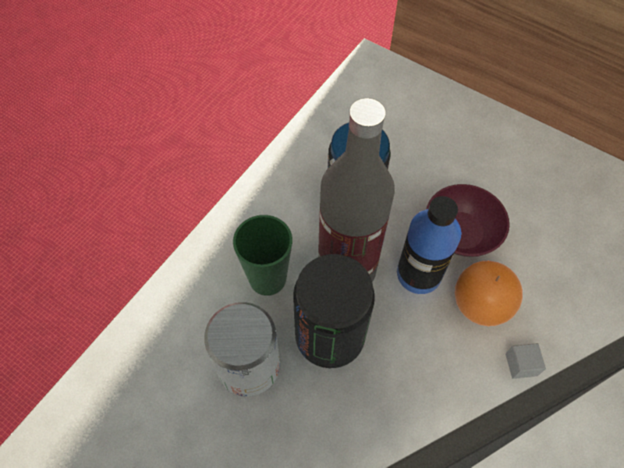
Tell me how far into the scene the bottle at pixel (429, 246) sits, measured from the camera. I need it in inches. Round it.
~26 inches

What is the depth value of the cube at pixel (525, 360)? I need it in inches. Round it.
~27 inches

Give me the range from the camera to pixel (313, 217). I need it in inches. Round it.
~32 inches

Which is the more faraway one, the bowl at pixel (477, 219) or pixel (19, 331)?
Pixel (19, 331)

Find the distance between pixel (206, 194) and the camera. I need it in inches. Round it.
~76 inches

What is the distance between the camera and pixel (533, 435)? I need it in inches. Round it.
~27 inches

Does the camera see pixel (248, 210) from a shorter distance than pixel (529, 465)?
No

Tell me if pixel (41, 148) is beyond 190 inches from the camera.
No

